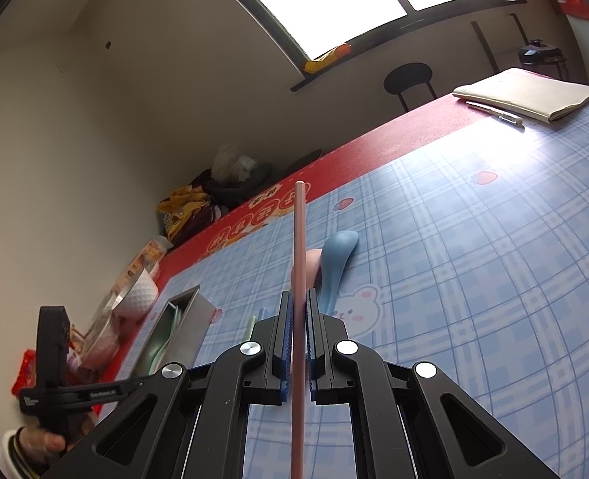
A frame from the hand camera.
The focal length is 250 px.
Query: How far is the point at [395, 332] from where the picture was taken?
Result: Estimated at 147 millimetres.
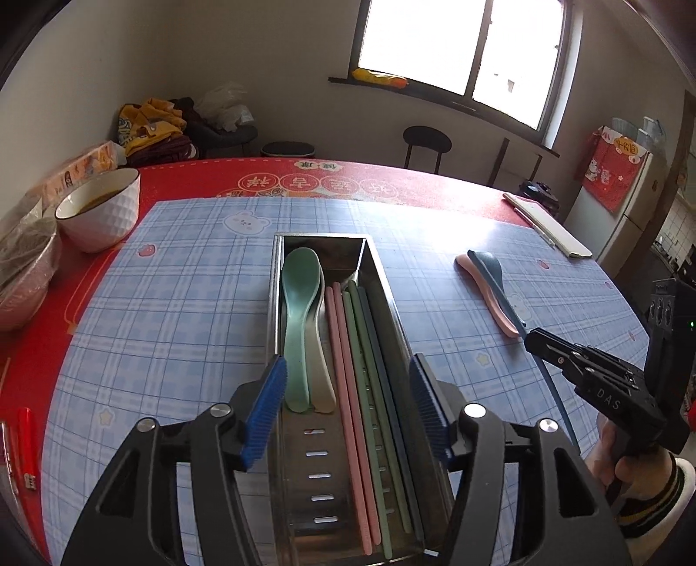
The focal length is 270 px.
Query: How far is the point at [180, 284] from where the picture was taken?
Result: Estimated at 235 millimetres.
